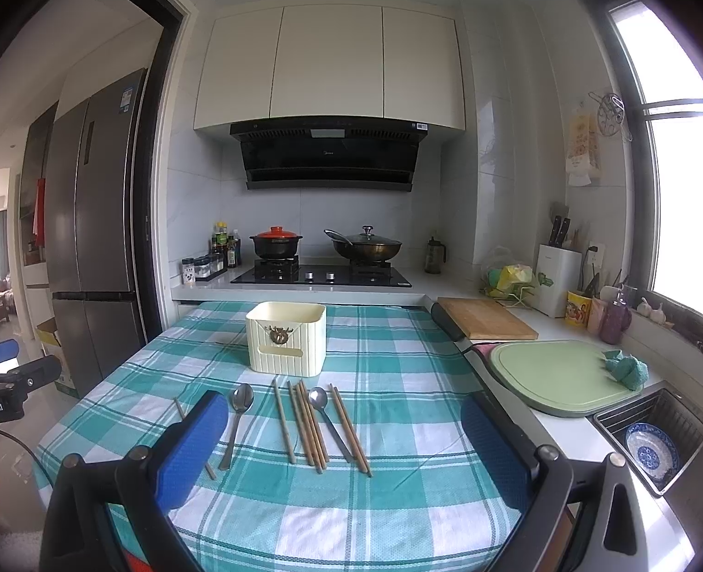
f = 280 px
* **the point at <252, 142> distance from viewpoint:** 123.7 centimeters
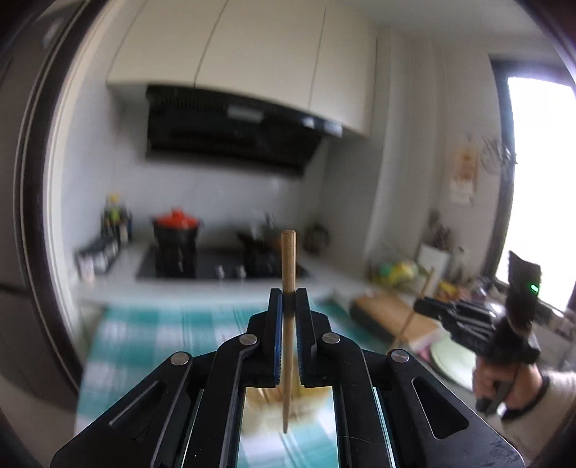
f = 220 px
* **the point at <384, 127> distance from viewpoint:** 94.6 centimeters
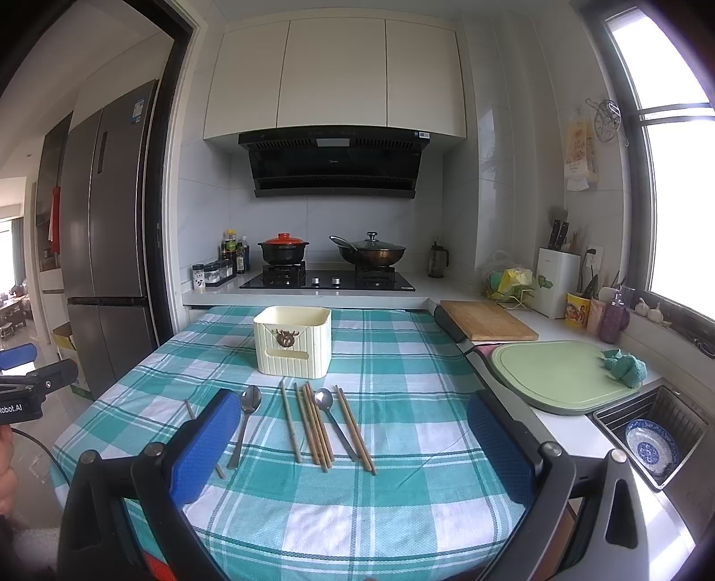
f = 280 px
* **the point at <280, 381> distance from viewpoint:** 57.6 centimeters
